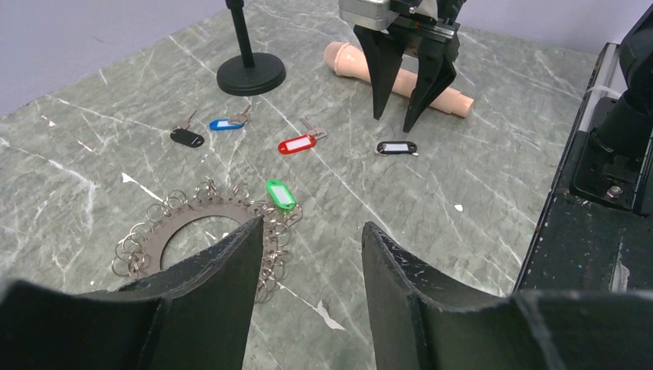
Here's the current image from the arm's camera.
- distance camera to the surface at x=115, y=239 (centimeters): 34
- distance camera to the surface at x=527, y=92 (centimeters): 48
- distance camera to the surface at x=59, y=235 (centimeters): 35
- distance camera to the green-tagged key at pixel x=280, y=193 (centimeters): 36
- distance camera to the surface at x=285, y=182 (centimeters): 39
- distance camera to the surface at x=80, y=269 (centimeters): 32
